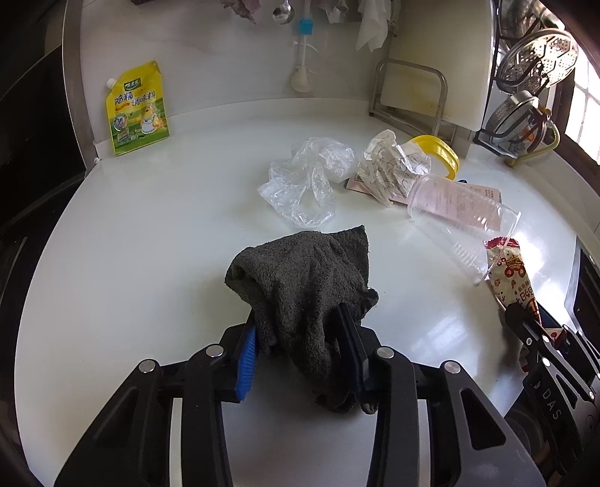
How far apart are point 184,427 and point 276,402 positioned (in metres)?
0.07

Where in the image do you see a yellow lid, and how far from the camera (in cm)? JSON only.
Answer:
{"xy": [439, 151], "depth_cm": 19.4}

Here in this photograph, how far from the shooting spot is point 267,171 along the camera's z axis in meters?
0.25

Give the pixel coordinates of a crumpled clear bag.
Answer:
(303, 180)

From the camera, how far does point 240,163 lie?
0.872ft

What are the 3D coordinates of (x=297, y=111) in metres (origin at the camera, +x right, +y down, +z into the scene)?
(-0.006, -0.312, 0.446)

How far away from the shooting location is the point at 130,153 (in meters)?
0.33

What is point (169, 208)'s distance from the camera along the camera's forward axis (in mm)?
200

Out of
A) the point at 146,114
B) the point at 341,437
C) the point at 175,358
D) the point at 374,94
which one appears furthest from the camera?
the point at 374,94

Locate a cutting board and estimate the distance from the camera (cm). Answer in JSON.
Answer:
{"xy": [416, 94], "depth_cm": 35.2}

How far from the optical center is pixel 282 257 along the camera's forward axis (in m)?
0.12

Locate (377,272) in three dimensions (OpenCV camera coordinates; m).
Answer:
(0.056, 0.015, 0.158)

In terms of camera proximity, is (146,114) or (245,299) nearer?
(245,299)

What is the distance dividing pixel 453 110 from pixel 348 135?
8.52 inches

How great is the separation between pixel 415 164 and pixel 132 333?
26.0cm

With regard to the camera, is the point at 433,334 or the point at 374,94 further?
the point at 374,94

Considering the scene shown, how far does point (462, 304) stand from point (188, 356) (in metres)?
0.19

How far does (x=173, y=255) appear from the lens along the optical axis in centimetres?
16.0

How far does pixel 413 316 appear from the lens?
0.13m

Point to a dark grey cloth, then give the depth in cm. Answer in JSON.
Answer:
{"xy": [303, 284], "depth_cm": 11.0}

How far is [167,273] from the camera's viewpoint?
0.484 feet

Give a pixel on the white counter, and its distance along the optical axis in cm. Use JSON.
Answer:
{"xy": [149, 242], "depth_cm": 16.7}

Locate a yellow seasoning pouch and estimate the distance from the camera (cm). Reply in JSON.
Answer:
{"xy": [136, 108], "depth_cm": 29.3}
